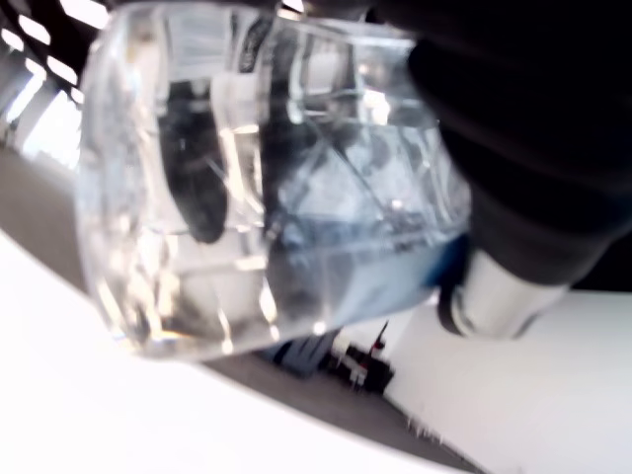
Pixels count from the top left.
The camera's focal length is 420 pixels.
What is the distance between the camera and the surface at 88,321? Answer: About 19.5 in from the camera.
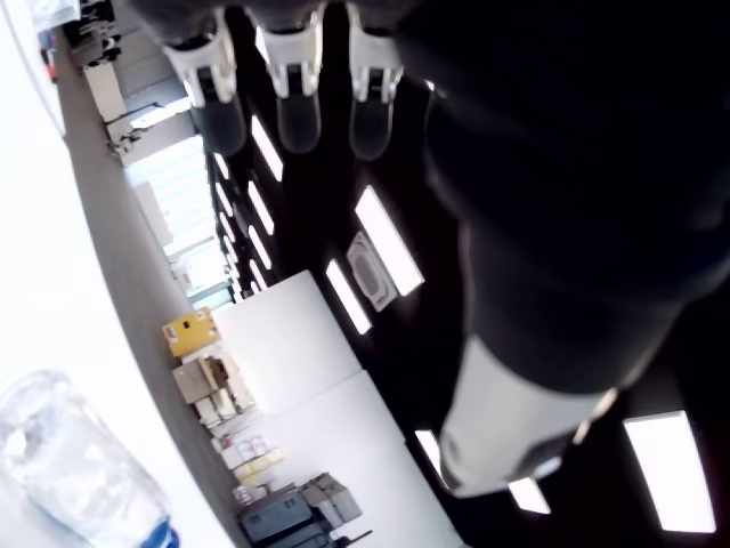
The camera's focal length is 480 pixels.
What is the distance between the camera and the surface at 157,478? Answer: About 17.8 in from the camera.
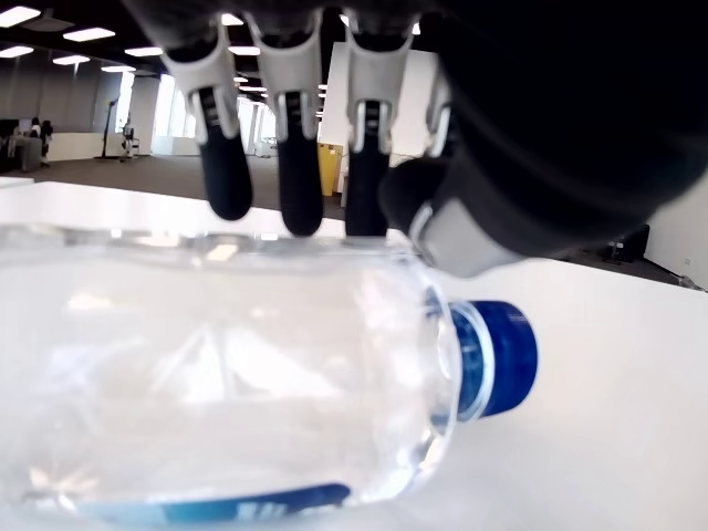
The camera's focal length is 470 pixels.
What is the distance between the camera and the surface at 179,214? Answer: About 18.2 in from the camera.
